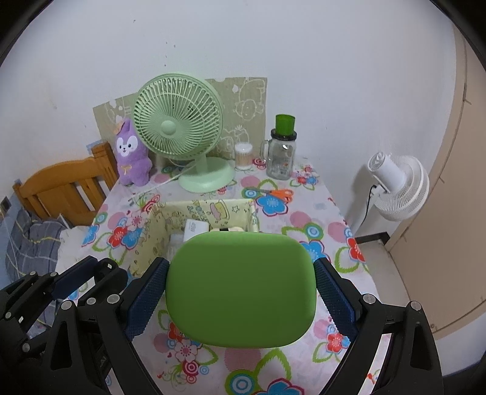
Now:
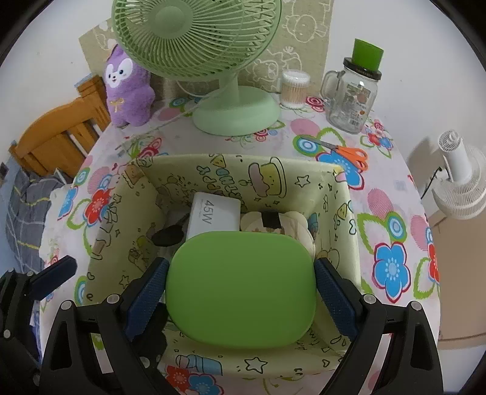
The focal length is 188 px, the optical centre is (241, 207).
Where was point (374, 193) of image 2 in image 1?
[296, 213]
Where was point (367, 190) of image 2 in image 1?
[290, 213]
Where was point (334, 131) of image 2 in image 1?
[270, 180]
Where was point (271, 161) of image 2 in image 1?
[219, 201]
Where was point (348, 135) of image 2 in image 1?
[280, 182]
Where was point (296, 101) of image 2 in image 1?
[245, 164]
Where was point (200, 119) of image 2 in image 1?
[183, 182]
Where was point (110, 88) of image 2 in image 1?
[121, 156]
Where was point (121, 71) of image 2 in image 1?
[129, 145]
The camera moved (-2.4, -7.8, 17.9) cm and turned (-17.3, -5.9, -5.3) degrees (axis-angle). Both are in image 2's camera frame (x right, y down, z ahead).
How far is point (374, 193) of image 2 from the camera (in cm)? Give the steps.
Same point in image 1: (296, 213)
Lens distortion: too large to triangulate
Estimated depth: about 23.6 cm
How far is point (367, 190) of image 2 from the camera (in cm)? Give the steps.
Same point in image 1: (290, 213)
Lens distortion: too large to triangulate
Estimated depth: about 23.8 cm
